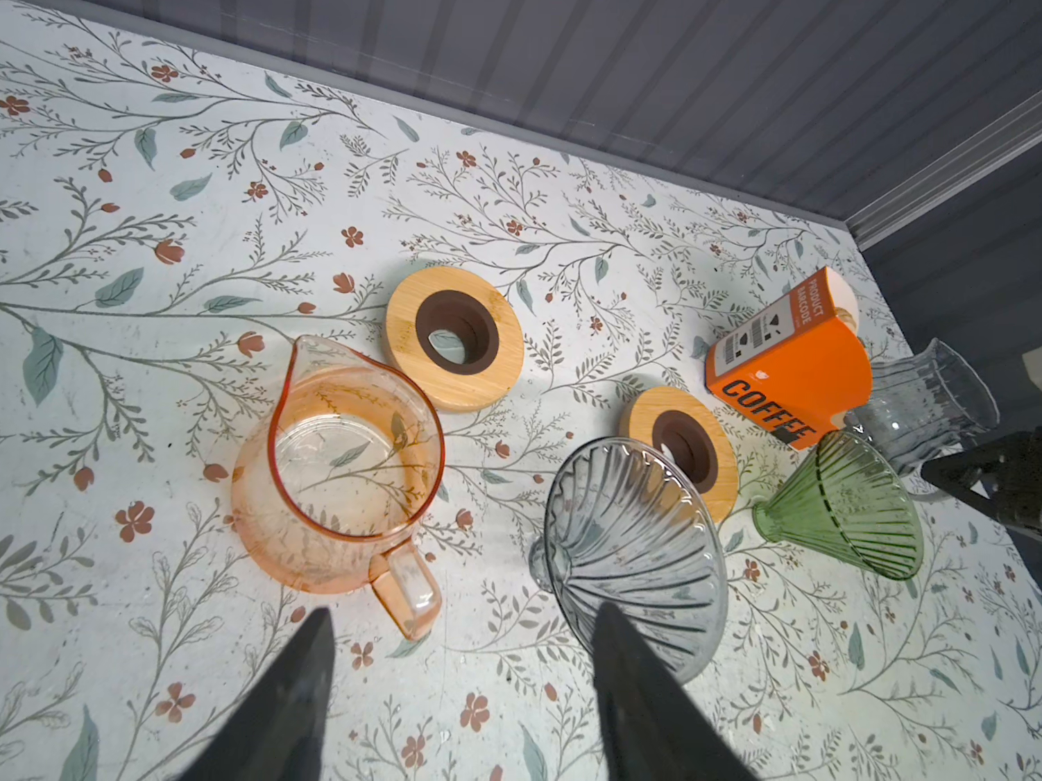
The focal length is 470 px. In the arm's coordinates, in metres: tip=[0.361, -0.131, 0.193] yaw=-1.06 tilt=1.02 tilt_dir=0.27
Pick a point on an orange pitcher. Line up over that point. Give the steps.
Orange pitcher: at (339, 470)
Going straight down, the gripper lands at: (333, 643)
Offset right in the image: about -0.007 m
Offset up in the image: about 0.084 m
Image right, in the arm's axes = (cos(yaw), sin(yaw)) = (cos(-1.06), sin(-1.06)) = (0.489, -0.872)
Image up, in the arm's axes = (-sin(yaw), cos(yaw)) = (0.872, 0.489)
Move = offset right * image right + offset up * image up = -0.007 * (0.489, -0.872) + 0.084 * (0.872, 0.489) = (0.070, 0.047) m
Goal = tip + move = (0.361, -0.131) + (0.070, 0.047) = (0.431, -0.084) m
Distance to move = sqrt(0.070^2 + 0.047^2) = 0.084 m
Already lined up (within 0.02 m)? 0.084 >= 0.02, so no
